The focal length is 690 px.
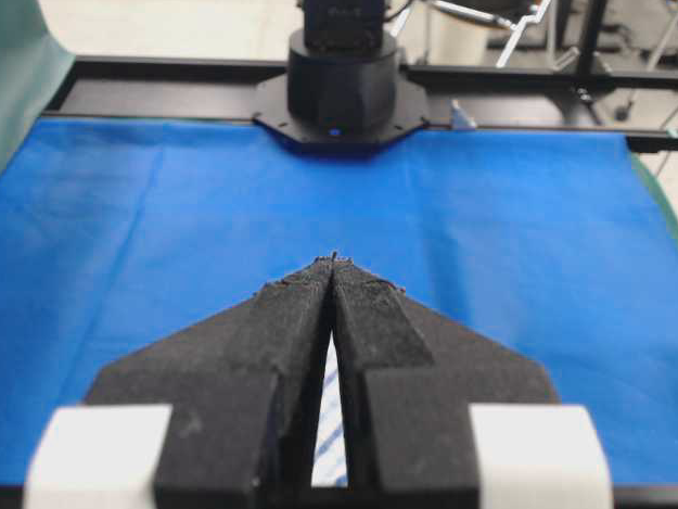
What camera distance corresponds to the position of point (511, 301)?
1.930 ft

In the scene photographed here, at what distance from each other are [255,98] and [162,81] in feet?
0.525

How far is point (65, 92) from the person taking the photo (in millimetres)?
883

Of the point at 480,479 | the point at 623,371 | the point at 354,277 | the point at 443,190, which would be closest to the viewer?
the point at 480,479

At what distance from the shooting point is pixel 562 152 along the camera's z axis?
0.804 m

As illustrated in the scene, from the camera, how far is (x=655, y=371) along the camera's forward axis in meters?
0.522

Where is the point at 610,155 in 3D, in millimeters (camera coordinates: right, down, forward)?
(314, -114, 804)

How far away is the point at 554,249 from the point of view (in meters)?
0.654

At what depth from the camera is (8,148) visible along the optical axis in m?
0.735

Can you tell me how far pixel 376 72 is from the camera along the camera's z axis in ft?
2.526

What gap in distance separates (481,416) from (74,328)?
1.682 feet

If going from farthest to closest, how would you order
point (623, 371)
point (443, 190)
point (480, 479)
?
point (443, 190) > point (623, 371) > point (480, 479)

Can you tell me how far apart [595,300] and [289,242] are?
0.907ft

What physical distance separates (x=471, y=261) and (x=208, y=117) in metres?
0.380

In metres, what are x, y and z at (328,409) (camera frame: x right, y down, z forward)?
(-0.008, 0.109, 0.484)

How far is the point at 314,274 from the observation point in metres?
0.149

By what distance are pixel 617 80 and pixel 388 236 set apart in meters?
0.489

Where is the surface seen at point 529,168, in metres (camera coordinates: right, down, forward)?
(0.212, -0.095, 0.770)

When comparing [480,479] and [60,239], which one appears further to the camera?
[60,239]

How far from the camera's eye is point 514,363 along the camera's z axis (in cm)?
9.3

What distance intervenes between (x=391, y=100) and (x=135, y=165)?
305mm

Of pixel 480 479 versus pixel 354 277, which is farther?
pixel 354 277

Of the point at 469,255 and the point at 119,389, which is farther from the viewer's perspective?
the point at 469,255
